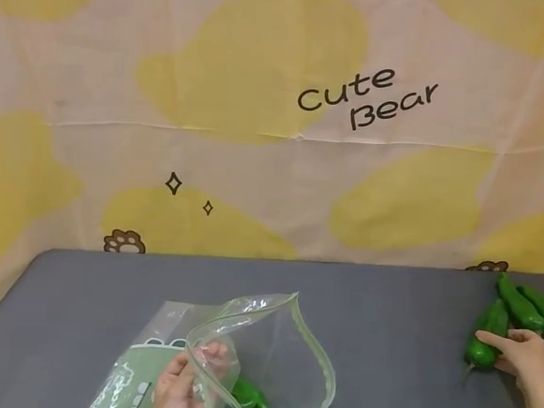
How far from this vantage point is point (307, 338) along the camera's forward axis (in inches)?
18.67

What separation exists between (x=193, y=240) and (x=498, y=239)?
51.3 cm

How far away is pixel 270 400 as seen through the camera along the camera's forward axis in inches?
21.54

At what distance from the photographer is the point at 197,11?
54.2 cm

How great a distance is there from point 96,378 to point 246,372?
197mm

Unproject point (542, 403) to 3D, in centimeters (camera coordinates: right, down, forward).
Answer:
(29.7, 24.3, 46.7)

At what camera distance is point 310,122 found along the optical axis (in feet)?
1.998

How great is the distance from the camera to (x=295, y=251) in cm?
76.1

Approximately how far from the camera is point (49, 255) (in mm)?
789

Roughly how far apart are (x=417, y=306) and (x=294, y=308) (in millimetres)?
316

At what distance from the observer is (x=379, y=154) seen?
62.9 cm

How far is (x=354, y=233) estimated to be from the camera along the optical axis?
725 millimetres

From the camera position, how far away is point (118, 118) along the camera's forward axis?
2.107 ft

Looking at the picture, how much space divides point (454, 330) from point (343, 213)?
256mm

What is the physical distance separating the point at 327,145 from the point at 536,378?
1.353 feet

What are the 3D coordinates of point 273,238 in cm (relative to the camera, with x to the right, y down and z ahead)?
(0.3, 6.6, 74.8)

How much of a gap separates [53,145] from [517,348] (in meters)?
0.713

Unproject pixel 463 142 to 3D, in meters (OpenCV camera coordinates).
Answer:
(0.268, -0.096, 0.606)
